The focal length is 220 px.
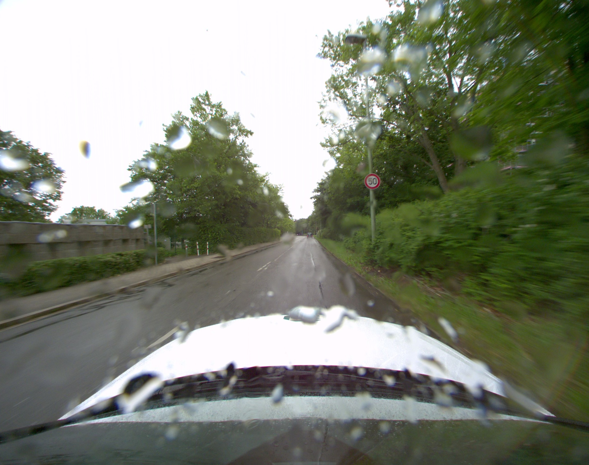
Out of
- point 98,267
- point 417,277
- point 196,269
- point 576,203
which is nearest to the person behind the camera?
point 576,203

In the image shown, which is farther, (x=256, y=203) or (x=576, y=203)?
(x=256, y=203)

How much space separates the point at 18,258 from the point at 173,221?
14.6 meters

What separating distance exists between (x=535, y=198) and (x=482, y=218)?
0.71 m

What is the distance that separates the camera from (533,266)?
303 cm

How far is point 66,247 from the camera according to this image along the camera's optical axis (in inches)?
313

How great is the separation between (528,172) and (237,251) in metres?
18.8

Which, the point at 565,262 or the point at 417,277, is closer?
the point at 565,262

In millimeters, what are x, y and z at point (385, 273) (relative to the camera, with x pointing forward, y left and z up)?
(6629, -2621, -1270)

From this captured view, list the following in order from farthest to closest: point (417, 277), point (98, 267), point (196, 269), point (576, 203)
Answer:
point (196, 269) → point (98, 267) → point (417, 277) → point (576, 203)

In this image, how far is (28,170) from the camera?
22068 mm

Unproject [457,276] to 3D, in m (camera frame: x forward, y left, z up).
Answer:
(4.36, -3.14, -0.89)

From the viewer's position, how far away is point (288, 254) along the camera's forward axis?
617 inches

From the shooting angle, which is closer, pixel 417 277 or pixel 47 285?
pixel 417 277

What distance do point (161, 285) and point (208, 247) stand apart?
430 inches

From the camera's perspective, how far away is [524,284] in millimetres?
2898

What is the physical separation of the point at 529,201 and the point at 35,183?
1405 inches

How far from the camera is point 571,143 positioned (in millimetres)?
4184

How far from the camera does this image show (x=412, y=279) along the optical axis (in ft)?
16.0

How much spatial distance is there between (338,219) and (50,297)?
20.5m

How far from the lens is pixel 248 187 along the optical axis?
78.1 ft

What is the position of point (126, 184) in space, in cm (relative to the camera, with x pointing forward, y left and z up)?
(2276, 1774, 479)

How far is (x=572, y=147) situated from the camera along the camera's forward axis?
4.14 metres
